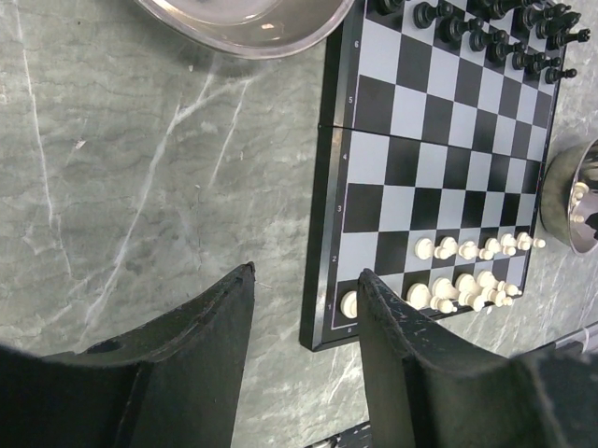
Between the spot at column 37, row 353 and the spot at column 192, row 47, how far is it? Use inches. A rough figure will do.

approx 6 inches

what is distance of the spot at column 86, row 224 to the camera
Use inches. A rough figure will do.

It's 7 inches away.

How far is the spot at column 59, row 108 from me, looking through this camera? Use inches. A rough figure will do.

Somewhere near 7 inches.

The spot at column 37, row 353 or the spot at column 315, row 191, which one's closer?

The spot at column 37, row 353 sits closer.

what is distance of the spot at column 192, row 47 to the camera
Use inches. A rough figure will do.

It's 8 inches away.

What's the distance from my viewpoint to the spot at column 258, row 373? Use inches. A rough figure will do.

It's roughly 10 inches from the lens.

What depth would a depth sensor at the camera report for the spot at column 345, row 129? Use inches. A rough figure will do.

It's about 9 inches away.

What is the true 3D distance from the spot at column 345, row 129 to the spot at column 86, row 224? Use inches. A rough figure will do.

About 6 inches.

